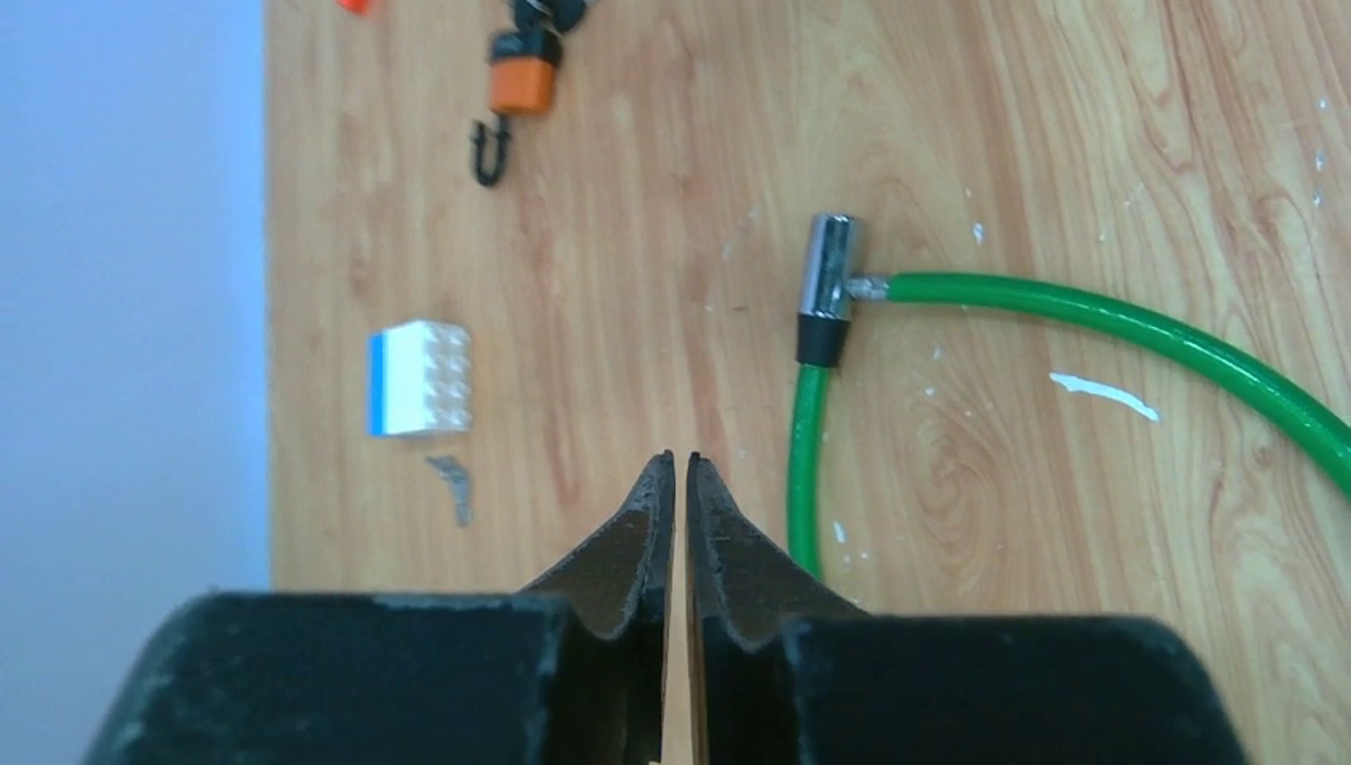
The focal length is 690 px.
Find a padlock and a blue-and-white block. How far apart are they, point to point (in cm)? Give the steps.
Padlock: at (528, 48), depth: about 37.8 cm
Blue-and-white block: at (419, 349), depth: about 39.9 cm
Gap across the image: about 17.8 cm
Depth gap = 39.9 - 37.8 = 2.1 cm
Straight-line distance = sqrt(gap across the image^2 + depth gap^2) = sqrt(17.8^2 + 2.1^2) = 17.9 cm
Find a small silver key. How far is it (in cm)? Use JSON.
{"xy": [448, 466], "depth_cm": 42.1}
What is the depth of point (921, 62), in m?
0.269
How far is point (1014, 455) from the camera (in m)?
0.239
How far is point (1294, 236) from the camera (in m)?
0.200
